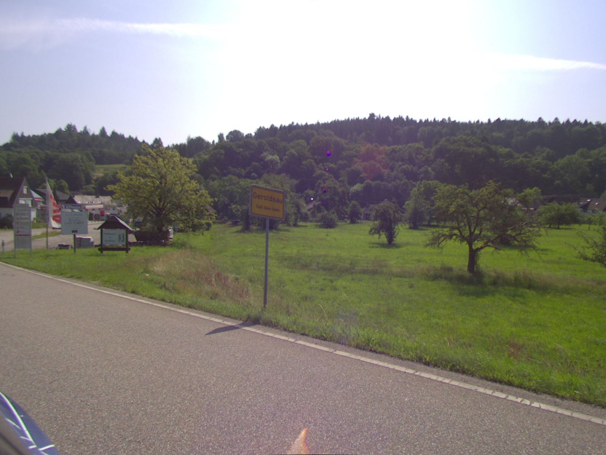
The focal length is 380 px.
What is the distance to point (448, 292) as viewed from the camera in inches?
842

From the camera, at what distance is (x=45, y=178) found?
93.6 feet

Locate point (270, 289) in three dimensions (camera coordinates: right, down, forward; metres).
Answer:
(-1.83, 3.39, 21.38)

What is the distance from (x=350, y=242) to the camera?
2117 inches

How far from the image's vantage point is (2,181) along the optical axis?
3221 inches

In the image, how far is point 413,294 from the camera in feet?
67.8

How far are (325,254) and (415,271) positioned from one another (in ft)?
39.3

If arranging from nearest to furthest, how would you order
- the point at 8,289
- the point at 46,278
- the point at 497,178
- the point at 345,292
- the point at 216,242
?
the point at 8,289
the point at 46,278
the point at 345,292
the point at 497,178
the point at 216,242

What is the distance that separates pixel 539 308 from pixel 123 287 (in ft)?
58.6

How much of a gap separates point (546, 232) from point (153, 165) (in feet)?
126

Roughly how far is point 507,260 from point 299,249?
68.2 ft

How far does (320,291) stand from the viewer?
21207mm

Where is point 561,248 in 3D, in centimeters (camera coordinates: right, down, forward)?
(3298, 258, 4717)

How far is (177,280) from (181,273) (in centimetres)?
81

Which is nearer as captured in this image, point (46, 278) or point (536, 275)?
point (46, 278)

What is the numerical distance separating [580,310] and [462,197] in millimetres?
10167

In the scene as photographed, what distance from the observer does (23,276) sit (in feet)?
46.4

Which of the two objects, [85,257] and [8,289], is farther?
[85,257]

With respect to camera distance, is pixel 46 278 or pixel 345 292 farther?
pixel 345 292

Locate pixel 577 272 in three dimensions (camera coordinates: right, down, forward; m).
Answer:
(21.26, 3.34, 28.52)

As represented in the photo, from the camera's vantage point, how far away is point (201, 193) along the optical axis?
4176 cm

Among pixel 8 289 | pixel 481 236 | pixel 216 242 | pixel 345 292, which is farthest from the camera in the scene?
pixel 216 242

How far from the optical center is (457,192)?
85.5ft
